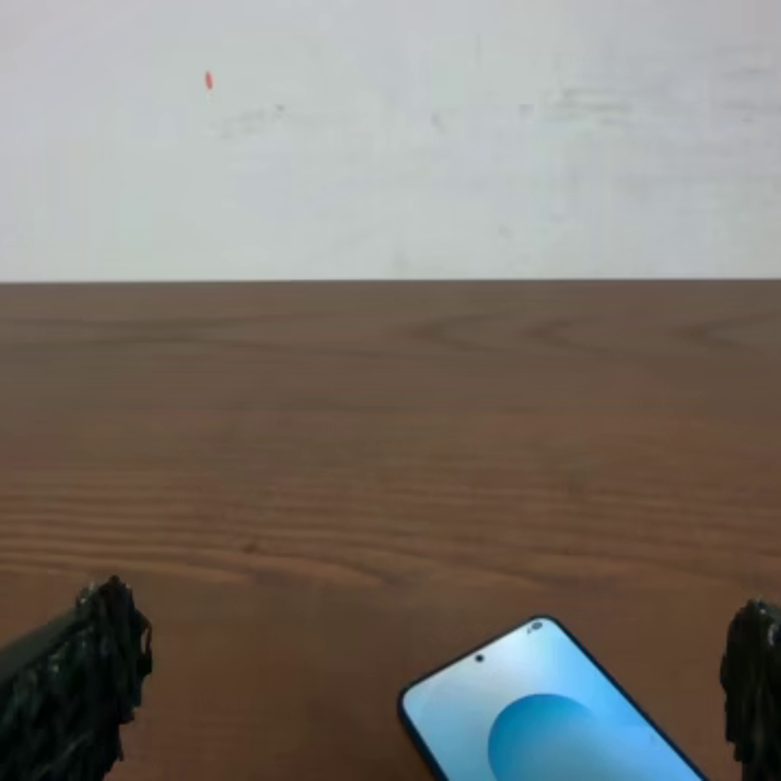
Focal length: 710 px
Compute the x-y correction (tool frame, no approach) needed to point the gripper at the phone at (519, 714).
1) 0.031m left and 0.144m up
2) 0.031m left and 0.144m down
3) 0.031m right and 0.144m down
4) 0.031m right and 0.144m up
3) 0.031m right and 0.144m down

